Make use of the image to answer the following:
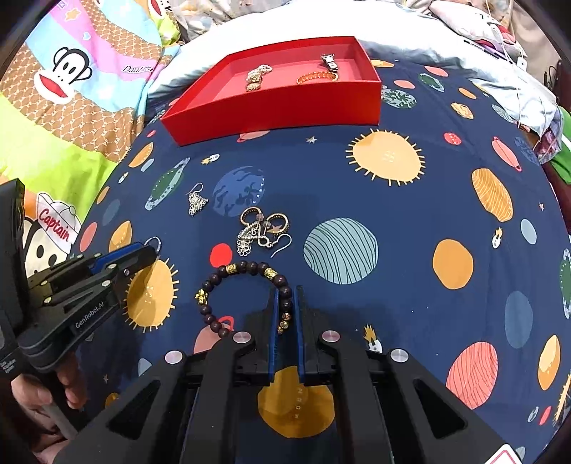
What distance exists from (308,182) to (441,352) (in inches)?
6.09

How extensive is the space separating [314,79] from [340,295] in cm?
29.6

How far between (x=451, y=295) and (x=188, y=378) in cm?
14.6

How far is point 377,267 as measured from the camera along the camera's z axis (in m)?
0.130

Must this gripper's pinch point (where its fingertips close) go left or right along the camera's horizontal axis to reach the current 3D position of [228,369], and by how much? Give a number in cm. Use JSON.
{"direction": "left", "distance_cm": 1.9}

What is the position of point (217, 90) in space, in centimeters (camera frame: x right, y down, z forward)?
(-11.6, -25.1, 29.6)

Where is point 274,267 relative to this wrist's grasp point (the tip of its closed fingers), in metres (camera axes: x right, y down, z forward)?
(-0.009, -0.019, 0.017)

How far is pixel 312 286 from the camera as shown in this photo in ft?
0.443

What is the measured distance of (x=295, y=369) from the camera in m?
0.114

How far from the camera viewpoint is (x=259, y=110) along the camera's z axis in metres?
0.188

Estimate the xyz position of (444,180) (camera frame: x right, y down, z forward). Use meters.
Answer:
(0.130, -0.050, 0.143)

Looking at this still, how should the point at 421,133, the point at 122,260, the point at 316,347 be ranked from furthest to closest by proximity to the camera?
1. the point at 421,133
2. the point at 122,260
3. the point at 316,347

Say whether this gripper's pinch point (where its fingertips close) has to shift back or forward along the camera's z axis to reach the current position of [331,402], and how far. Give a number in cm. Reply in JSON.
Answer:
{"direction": "back", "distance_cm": 3.0}

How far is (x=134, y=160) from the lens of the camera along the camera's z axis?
0.275 m

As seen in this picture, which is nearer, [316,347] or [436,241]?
[316,347]

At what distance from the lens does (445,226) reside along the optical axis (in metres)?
0.128

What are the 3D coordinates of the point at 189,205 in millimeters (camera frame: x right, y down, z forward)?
(-90, -32, 191)

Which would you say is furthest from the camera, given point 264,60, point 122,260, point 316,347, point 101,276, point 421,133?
point 264,60

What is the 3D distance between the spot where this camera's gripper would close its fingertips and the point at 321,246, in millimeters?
42

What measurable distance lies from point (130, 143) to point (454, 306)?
55.6cm

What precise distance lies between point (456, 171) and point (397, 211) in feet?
0.262

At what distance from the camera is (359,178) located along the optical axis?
16.1cm

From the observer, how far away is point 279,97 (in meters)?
0.172

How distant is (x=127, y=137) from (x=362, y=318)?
52.1 centimetres

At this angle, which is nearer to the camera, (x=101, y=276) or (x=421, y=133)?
(x=101, y=276)

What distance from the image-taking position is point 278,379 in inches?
4.42

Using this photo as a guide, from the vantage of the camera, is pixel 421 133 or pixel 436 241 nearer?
pixel 436 241
